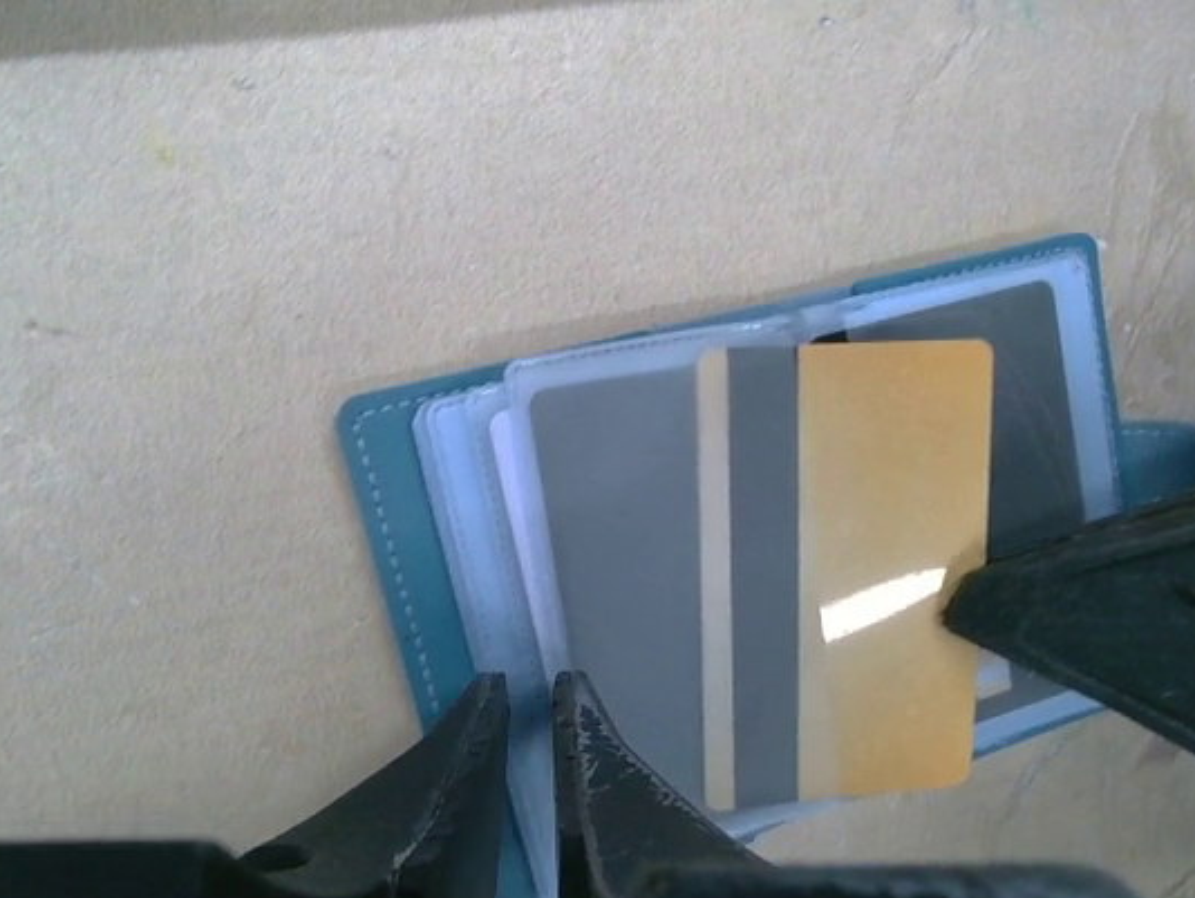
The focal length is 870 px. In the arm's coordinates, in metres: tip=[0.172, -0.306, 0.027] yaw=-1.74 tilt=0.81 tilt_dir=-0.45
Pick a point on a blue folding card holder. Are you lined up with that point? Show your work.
Blue folding card holder: pixel (1155, 457)
Where the gripper would land, going straight down: (510, 674)
Offset right in the image ≈ 0.147 m
Offset up in the image ≈ 0.042 m
Image right, in the arm's axes = (cos(yaw), sin(yaw)) = (cos(-1.74), sin(-1.74)) = (-0.168, -0.986)
Image up, in the arm's axes = (-sin(yaw), cos(yaw)) = (0.986, -0.168)
Move = offset right × image right + offset up × image up = 0.147 × (-0.168, -0.986) + 0.042 × (0.986, -0.168) = (0.017, -0.152) m
New position = tip + move = (0.172, -0.306) + (0.017, -0.152) = (0.189, -0.458) m
Length of the move = √(0.017² + (-0.152)²) = 0.153 m
Lined up (within 0.02 m)? 0.153 ≥ 0.02, so no
